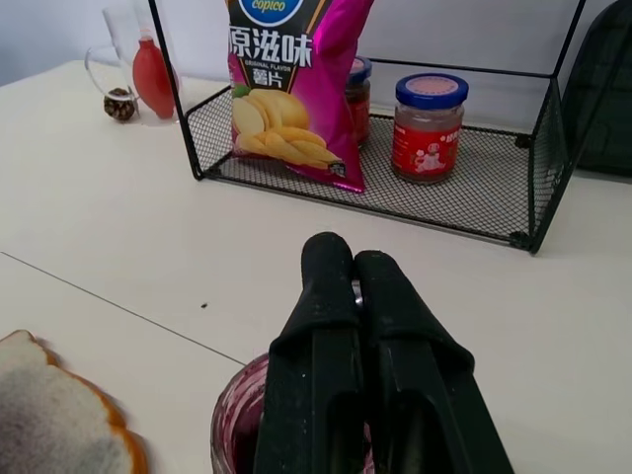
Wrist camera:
Query: Less than 100 centimeters from the camera: is that where the spot at pixel (133,100) is?
Result: yes
Query: Less than 20 centimeters from the camera: is that where the spot at pixel (273,106) is?
Result: no
Query: Less than 50 centimeters from the camera: is that where the spot at pixel (100,276) is?
Result: yes
Query: Less than 100 centimeters from the camera: is that where the spot at pixel (110,129) is?
Result: yes
Query: Less than 40 centimeters from the camera: is that where the spot at pixel (158,316) is?
Result: yes
Query: Less than 3 centimeters from the camera: is that where the spot at pixel (272,360) is?
Result: no
Query: Give me the range from the camera to the spot at pixel (212,337). (Unit: cm) No need to be exact.
Result: 23 centimeters
